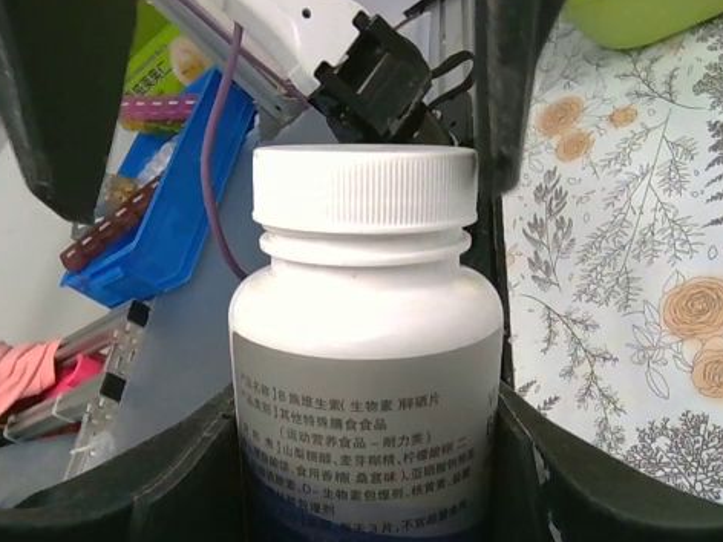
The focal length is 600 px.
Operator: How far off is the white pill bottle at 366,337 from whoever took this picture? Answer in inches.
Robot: 4
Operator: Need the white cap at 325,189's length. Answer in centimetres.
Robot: 4
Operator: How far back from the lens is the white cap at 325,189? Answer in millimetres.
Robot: 89
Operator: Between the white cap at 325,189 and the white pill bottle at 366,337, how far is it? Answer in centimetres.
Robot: 2
